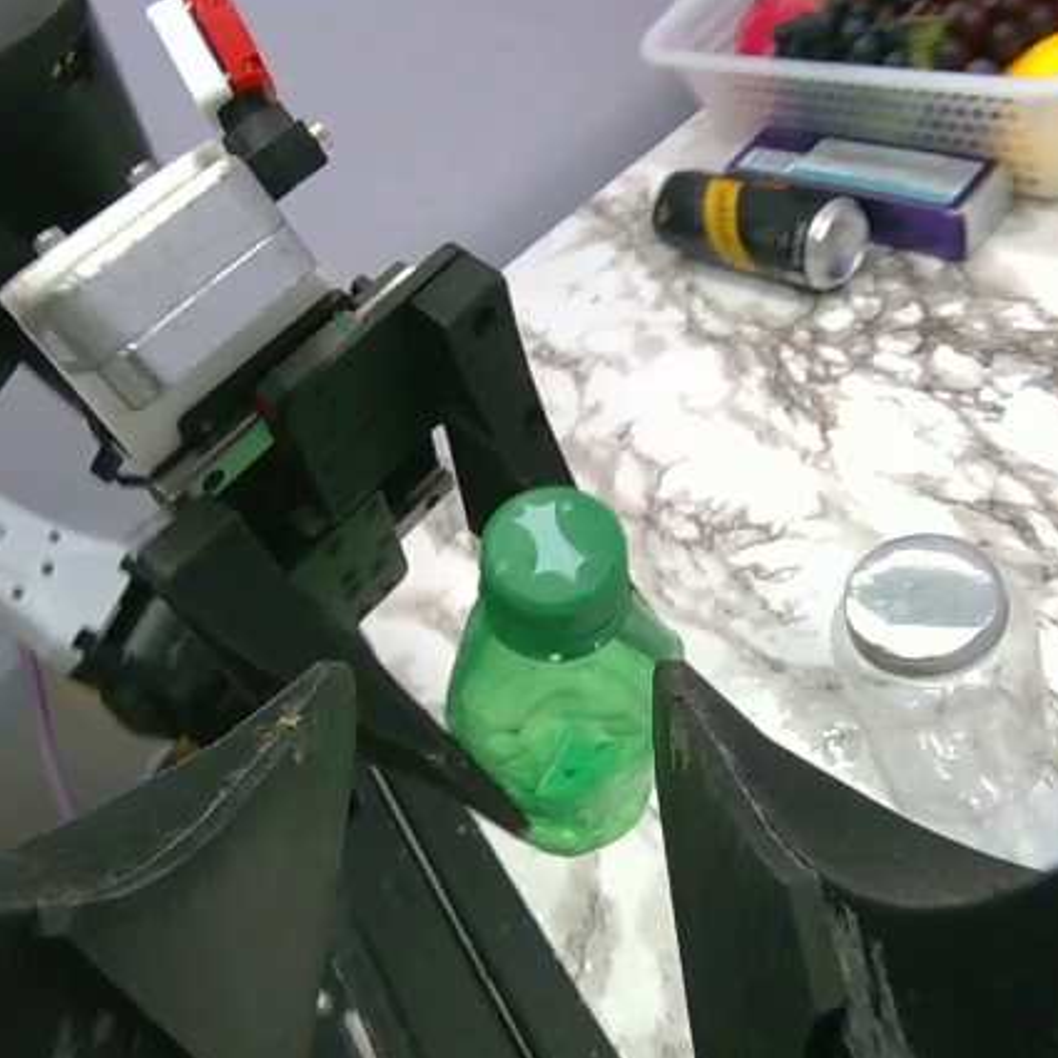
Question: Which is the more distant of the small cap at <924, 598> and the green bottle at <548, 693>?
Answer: the small cap

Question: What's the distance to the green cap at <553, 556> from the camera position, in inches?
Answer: 7.5in

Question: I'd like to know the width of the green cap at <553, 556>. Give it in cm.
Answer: 2.9cm

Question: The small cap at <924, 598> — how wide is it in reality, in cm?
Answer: 5.3cm

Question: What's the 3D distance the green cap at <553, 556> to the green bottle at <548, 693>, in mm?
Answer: 39mm

